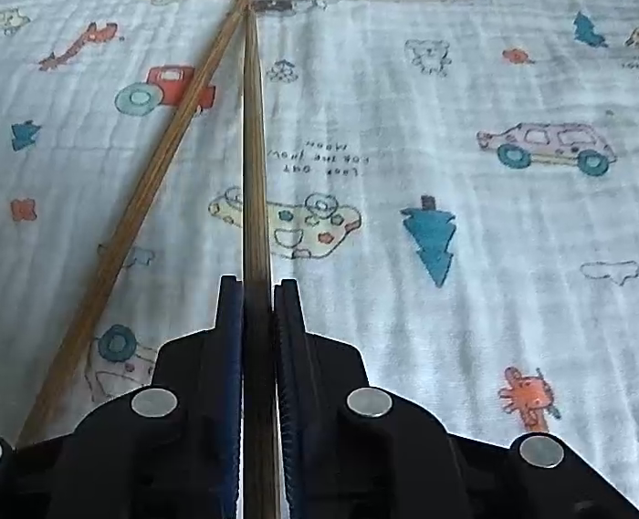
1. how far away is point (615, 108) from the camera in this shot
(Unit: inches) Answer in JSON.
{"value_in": 8.4}
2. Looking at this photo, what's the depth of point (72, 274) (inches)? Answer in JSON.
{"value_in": 7.0}
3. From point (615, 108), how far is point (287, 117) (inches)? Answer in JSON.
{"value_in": 5.6}
